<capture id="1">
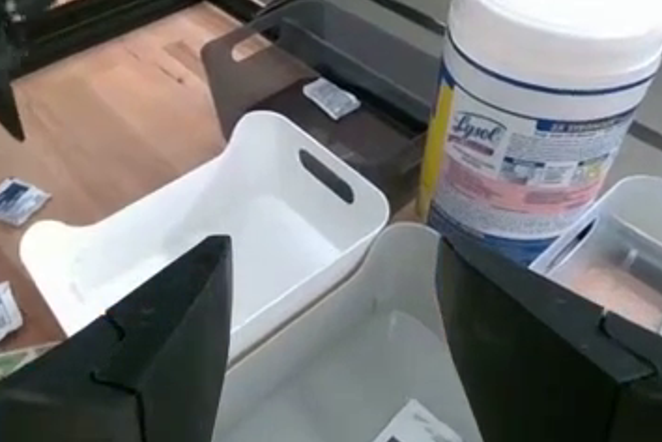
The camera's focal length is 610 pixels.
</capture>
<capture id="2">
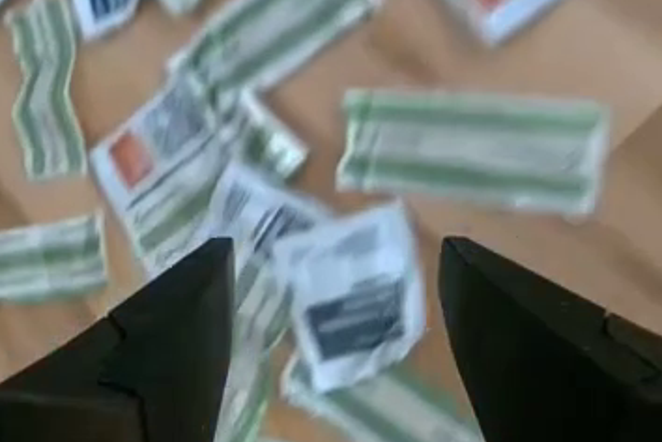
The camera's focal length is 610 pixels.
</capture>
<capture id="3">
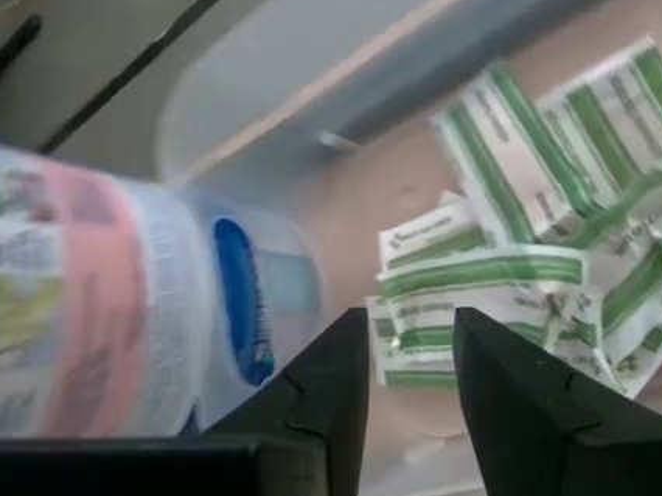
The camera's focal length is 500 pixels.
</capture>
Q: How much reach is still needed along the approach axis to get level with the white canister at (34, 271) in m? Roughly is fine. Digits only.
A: 0.01
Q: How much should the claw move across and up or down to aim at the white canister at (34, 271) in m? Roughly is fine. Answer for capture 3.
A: left: 0.09, up: 0.01
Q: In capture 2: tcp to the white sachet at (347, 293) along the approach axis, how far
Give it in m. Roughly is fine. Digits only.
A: 0.09
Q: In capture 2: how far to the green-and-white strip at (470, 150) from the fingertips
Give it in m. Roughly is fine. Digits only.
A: 0.10
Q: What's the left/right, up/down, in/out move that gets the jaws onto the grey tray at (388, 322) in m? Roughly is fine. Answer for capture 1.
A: right: 0.05, down: 0.19, forward: 0.24
